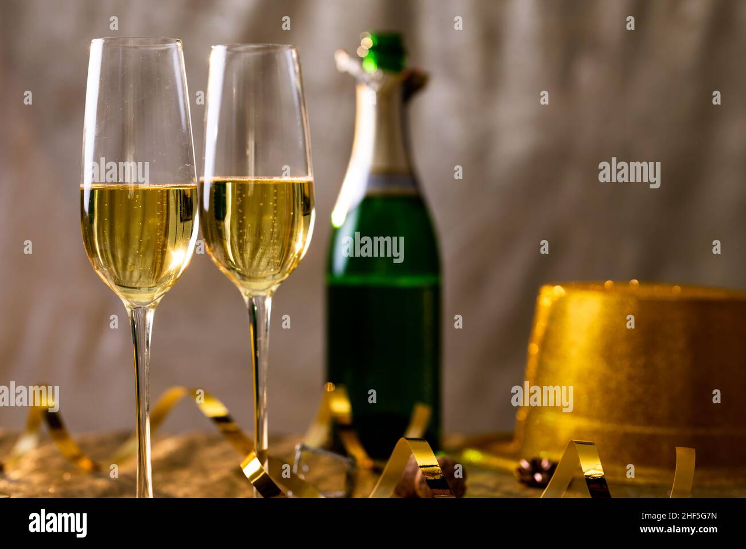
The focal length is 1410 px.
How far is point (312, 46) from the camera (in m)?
1.366
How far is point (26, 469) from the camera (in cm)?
92.5
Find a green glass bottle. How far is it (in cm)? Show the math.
Position in the image: (383, 262)
Edge pixels: (375, 32), (387, 456)
Size in pixels = √((387 − 375)² + (456 − 32)²) = 424 px
Real size ≈ 31.1 cm
Depth = focal length × real size / size in pixels = 1410 × 31.1 / 424 = 103.4 cm
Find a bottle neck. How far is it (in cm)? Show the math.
Position in the image: (377, 147)
Edge pixels: (338, 226), (392, 76)
Size in pixels = √((392 − 338)² + (226 − 76)²) = 159 px
Real size ≈ 11.5 cm
Depth = focal length × real size / size in pixels = 1410 × 11.5 / 159 = 102.0 cm
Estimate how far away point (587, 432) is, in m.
0.897
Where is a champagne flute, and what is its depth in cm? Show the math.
Position in the image: (140, 190)
Edge pixels: (136, 41), (144, 497)
Size in pixels = √((144 − 136)² + (497 − 41)²) = 456 px
Real size ≈ 23.5 cm
Depth = focal length × real size / size in pixels = 1410 × 23.5 / 456 = 72.7 cm
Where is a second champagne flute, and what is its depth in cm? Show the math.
Position in the image: (256, 186)
Edge pixels: (256, 44), (263, 462)
Size in pixels = √((263 − 256)² + (462 − 44)²) = 418 px
Real size ≈ 23.0 cm
Depth = focal length × real size / size in pixels = 1410 × 23.0 / 418 = 77.6 cm
